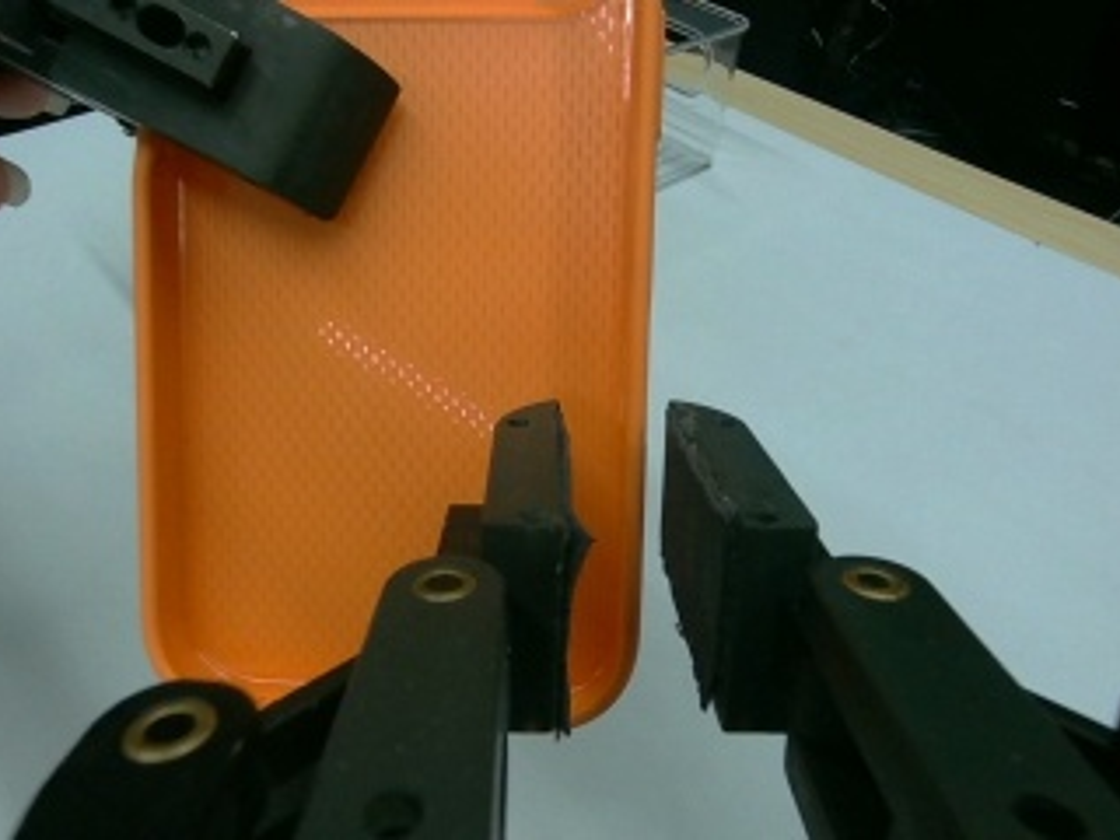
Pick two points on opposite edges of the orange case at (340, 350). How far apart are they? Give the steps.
True size ≈ 7.0 cm
Edge pixels: (137, 342), (644, 363)
Size in pixels = sqrt((644 - 137)^2 + (363 - 342)^2) = 507 px
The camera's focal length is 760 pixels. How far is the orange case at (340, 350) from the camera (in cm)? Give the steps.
Depth = focal length * true size / size in pixels = 760 * 7.0 / 507 = 10.5 cm
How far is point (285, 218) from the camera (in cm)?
10.7
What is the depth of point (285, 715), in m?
0.061
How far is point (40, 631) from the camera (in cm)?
21.0
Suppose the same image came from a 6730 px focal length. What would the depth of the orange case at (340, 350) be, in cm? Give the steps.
Depth = focal length * true size / size in pixels = 6730 * 7.0 / 507 = 92.9 cm
